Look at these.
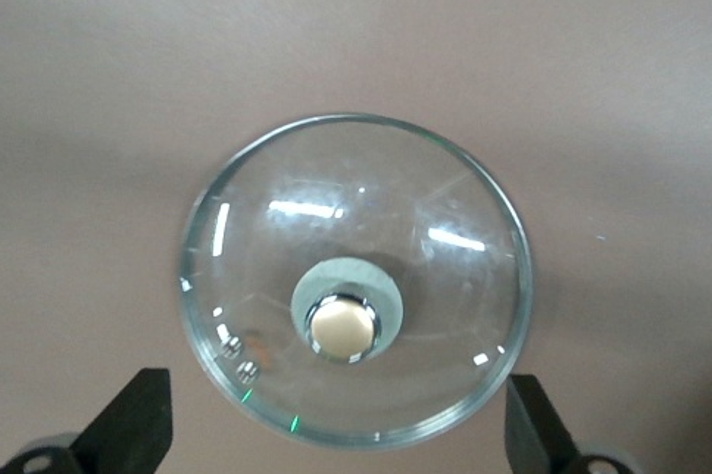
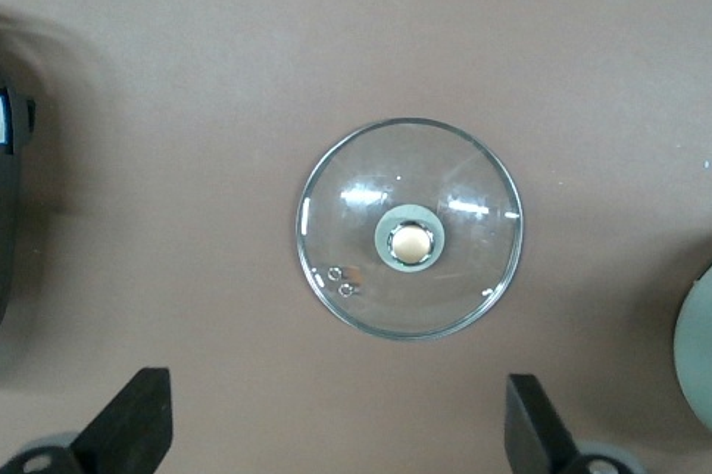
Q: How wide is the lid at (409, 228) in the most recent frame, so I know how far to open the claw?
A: 9.4 in.
